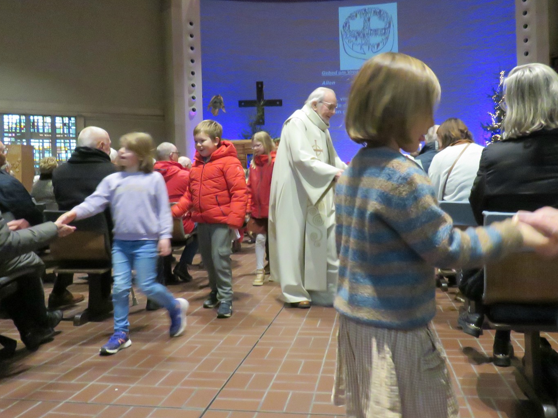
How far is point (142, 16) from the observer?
13.2m

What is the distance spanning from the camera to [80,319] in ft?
14.4

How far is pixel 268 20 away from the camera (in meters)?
15.5

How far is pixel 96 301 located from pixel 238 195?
150 cm

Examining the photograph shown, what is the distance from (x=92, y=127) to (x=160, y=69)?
941 centimetres

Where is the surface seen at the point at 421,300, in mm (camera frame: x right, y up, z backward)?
(394, -253, -1465)

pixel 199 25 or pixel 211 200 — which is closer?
pixel 211 200

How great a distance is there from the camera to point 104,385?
3.03 m

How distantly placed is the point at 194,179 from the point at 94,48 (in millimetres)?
9598

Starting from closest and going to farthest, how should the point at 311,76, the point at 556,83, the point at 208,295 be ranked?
the point at 556,83 < the point at 208,295 < the point at 311,76

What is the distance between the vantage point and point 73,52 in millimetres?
12568

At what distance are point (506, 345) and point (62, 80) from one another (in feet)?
39.0

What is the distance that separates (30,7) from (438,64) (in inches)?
401

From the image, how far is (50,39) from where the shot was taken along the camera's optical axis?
12.3 meters

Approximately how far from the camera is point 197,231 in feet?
17.0

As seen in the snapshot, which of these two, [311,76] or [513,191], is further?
[311,76]

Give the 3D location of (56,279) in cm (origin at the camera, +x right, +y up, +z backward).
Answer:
(-204, -64, -497)

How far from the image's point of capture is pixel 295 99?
1575cm

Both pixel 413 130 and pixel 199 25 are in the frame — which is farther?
pixel 199 25

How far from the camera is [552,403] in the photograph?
2408 millimetres

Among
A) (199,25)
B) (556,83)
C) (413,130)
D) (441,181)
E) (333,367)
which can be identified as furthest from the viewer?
(199,25)

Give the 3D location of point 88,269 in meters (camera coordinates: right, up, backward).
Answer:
(-1.54, -0.49, -4.38)

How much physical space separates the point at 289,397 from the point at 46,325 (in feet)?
6.53
